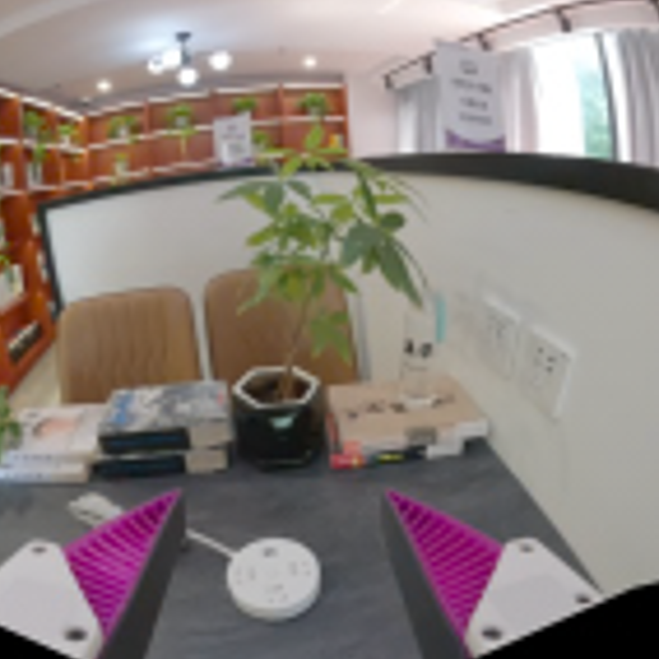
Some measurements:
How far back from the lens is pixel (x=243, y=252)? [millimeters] about 1574 millimeters
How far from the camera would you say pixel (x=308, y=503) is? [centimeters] about 51.7 centimeters
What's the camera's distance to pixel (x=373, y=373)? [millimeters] about 1232 millimeters
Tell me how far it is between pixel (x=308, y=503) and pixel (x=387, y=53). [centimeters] about 406.4 centimeters
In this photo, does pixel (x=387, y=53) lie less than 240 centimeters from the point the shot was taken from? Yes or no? no
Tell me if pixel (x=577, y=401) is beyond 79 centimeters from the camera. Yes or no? no
